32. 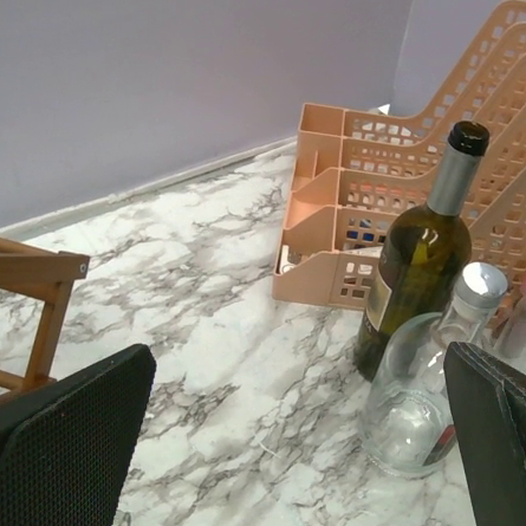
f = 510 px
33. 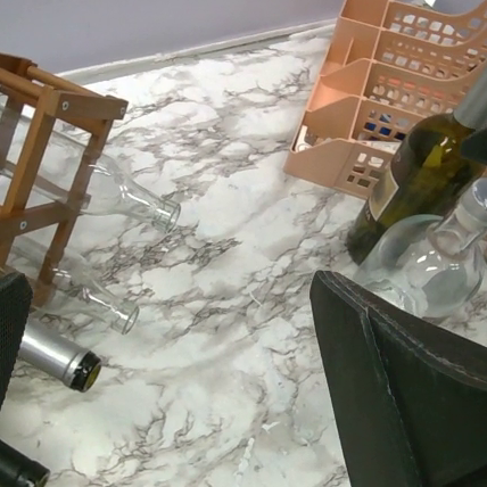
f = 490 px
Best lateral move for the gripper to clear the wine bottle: left.
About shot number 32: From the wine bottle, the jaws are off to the left as seen in the photo.
